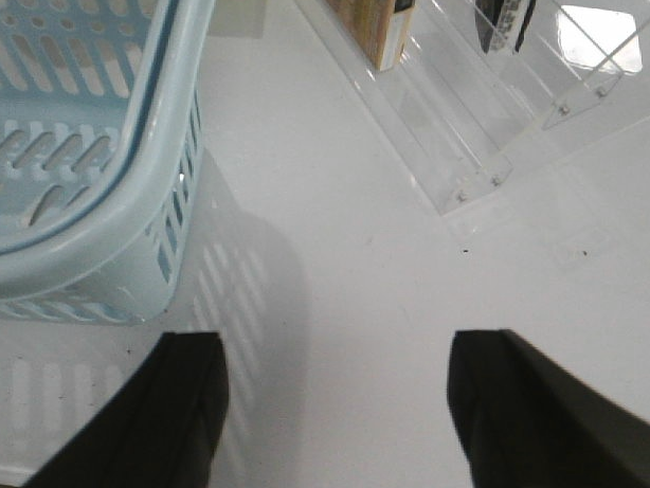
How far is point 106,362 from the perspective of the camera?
33.8 cm

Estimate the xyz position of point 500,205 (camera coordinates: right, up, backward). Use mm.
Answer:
(133, 29, -397)

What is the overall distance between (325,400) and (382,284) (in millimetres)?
88

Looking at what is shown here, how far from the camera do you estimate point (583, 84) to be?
319 millimetres

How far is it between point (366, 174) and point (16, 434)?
28.8 cm

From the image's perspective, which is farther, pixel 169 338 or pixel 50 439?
pixel 50 439

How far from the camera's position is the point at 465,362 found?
0.105 metres

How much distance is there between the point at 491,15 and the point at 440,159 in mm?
112

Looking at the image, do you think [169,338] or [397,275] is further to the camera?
[397,275]

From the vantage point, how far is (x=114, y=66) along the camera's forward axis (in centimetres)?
37.3

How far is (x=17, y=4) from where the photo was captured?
0.323m

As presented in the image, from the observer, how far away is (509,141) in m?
0.422

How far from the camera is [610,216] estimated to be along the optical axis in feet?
1.302

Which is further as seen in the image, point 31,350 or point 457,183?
point 457,183

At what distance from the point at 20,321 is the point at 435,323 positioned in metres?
0.275

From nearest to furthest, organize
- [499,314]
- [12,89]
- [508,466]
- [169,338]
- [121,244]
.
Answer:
[508,466] < [169,338] < [121,244] < [499,314] < [12,89]

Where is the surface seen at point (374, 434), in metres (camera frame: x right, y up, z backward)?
(0.030, -0.118, -0.327)

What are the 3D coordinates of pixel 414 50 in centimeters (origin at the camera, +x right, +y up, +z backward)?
(7.8, 16.9, -45.2)

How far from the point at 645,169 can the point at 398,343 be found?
9.81 inches

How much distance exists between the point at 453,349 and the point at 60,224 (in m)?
0.133

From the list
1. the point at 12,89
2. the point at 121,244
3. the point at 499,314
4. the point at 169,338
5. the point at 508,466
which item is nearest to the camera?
the point at 508,466

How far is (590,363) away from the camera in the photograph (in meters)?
0.350

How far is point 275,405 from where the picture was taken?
1.090ft
